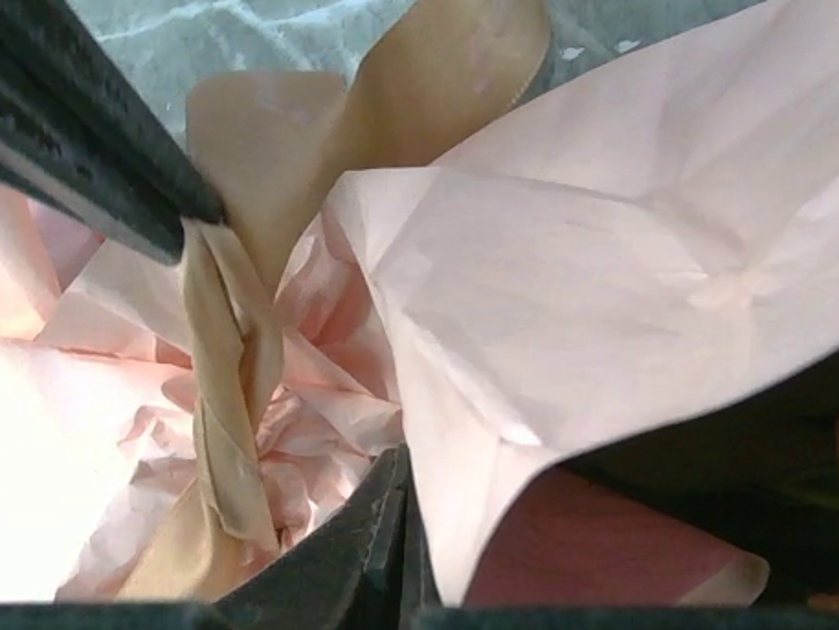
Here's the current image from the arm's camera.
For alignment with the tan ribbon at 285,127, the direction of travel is left.
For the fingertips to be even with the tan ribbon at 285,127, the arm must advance 1 inch.
